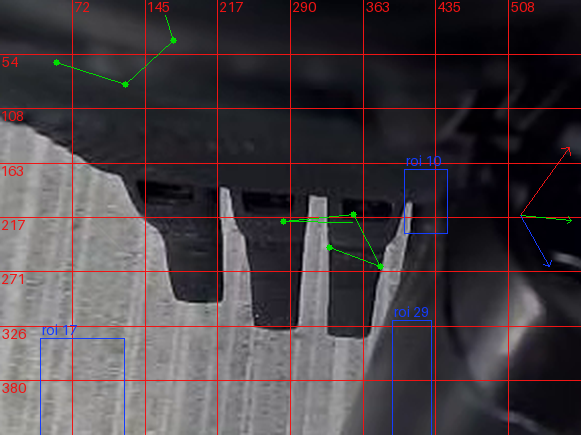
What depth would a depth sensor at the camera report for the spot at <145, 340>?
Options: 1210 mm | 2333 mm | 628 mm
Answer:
628 mm
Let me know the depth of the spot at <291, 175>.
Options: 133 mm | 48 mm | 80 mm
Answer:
80 mm
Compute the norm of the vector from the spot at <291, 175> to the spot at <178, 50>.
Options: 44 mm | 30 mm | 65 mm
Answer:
30 mm
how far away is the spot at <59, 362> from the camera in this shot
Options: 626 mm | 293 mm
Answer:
626 mm
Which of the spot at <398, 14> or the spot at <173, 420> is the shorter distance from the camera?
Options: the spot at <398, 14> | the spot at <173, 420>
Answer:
the spot at <398, 14>
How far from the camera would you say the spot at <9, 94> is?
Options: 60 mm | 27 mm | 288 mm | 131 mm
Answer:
60 mm
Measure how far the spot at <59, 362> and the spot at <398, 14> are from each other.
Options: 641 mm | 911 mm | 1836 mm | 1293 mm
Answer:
641 mm
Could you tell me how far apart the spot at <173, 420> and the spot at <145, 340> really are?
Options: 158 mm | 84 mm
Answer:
84 mm
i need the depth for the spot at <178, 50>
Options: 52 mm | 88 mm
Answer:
52 mm
